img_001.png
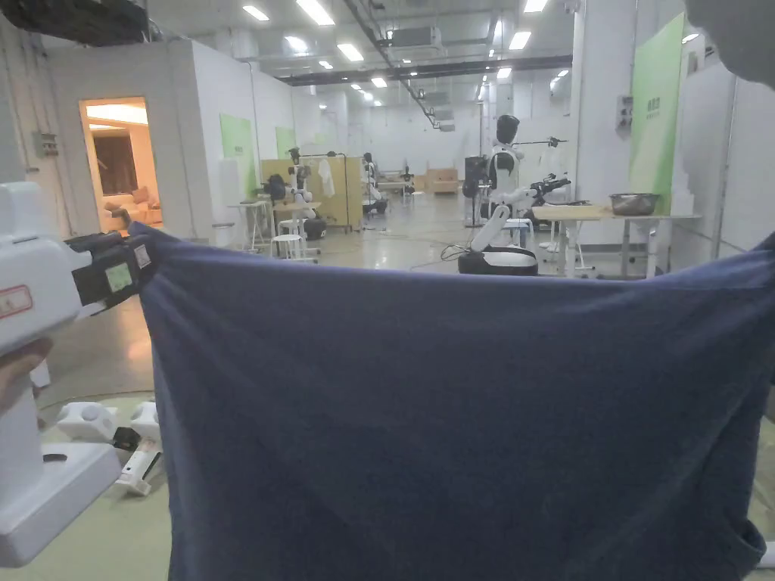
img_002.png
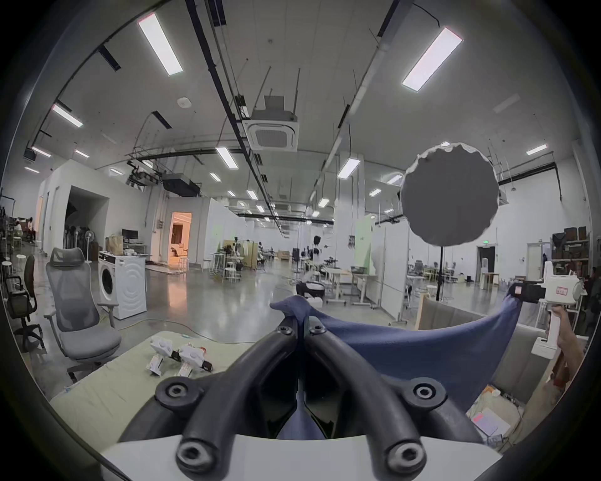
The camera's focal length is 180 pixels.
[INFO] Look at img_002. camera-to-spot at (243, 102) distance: 4.01 m
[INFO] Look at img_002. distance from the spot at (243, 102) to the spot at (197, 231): 5.25 m
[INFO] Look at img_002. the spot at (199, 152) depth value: 4.25 m
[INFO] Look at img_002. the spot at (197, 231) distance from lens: 6.65 m
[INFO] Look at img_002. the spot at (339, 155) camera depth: 6.44 m
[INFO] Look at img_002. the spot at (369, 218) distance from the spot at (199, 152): 5.10 m
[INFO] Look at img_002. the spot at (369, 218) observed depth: 4.15 m
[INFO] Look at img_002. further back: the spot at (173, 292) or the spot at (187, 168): the spot at (187, 168)
